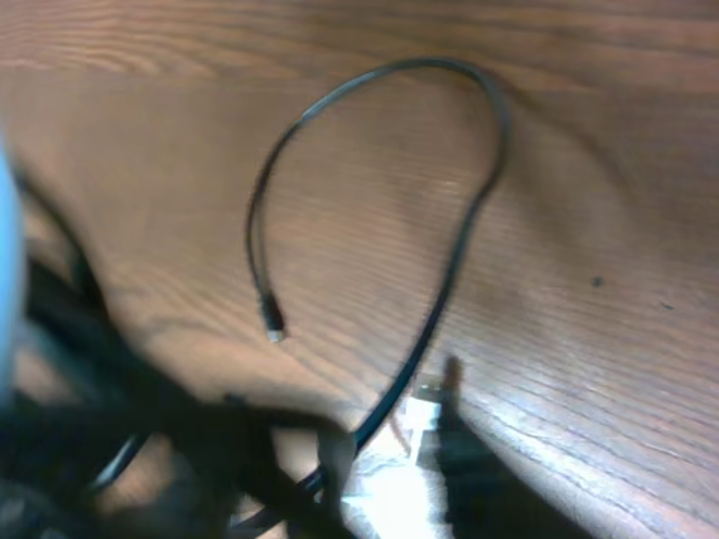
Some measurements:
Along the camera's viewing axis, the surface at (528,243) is 24 cm out.
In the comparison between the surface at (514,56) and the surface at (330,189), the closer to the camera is the surface at (514,56).
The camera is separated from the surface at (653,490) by 20 cm.
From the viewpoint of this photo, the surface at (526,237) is 24 cm away.
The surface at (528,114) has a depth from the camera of 24 cm.
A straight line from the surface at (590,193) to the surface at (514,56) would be 8 cm long.
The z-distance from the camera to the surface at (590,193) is 22 cm.
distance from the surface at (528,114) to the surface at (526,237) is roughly 6 cm
